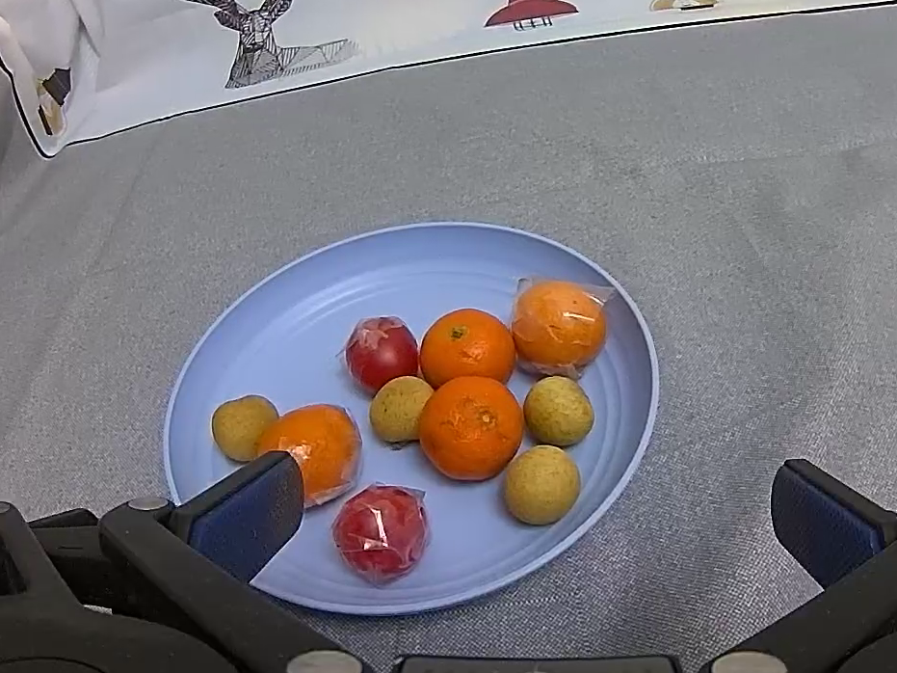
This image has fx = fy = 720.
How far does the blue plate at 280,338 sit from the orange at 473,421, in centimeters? About 12.5 cm apart.
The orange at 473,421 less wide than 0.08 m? yes
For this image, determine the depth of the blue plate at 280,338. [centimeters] Maybe 32.5 cm.
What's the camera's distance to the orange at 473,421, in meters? 0.251 m from the camera.
